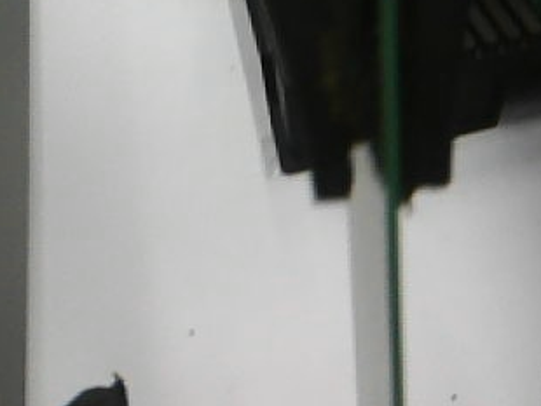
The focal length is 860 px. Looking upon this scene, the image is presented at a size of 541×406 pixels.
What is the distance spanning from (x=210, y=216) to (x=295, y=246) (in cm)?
3.9

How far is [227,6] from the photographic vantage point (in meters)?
0.445

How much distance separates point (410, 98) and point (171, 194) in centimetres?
26.3

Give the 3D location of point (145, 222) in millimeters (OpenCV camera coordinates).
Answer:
(-50, 8, 351)

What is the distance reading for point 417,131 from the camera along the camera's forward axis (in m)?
0.104

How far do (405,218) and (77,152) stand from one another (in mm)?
149

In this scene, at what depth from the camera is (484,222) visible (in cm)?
32.8

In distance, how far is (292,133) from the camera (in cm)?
35.6

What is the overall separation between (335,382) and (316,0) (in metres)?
0.210

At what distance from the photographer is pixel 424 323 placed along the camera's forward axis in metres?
0.301

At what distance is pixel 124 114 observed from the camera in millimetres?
397

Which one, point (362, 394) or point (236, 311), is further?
point (236, 311)

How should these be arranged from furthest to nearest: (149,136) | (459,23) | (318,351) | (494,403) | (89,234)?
1. (149,136)
2. (89,234)
3. (318,351)
4. (494,403)
5. (459,23)

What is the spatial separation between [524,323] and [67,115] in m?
0.226

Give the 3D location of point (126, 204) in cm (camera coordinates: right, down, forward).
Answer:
(-5.9, 0.1, 35.9)

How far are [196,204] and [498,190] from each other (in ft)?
0.401

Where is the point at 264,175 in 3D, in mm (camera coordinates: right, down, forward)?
(-2, -12, 359)

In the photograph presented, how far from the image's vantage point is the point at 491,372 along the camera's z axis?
0.933 ft

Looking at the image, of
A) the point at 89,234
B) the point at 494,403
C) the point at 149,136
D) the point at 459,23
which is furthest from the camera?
the point at 149,136

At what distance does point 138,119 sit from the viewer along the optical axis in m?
0.393

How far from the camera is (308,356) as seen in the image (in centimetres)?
29.8

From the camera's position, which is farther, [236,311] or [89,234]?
[89,234]

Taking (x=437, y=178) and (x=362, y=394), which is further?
(x=362, y=394)
